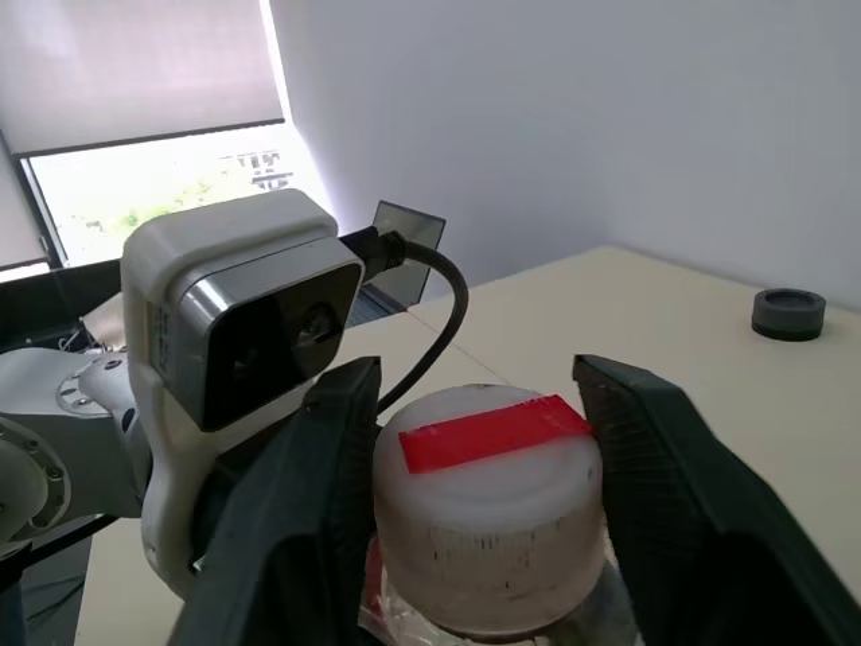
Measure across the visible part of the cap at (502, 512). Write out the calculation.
Physical size ≈ 3.5 cm
Edge pixels: (377, 516), (601, 509)
Size in pixels = √((601 − 377)² + (516 − 509)²) = 224 px
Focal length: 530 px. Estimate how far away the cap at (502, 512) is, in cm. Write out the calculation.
Distance from the camera = focal length × physical size ÷ size in pixels = 530 × 3.5 ÷ 224 = 8.3 cm
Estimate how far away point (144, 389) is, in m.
0.115
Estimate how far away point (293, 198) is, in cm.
11.9
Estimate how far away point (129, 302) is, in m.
0.105
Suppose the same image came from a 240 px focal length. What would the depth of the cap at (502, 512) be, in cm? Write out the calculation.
Distance from the camera = focal length × physical size ÷ size in pixels = 240 × 3.5 ÷ 224 = 3.8 cm
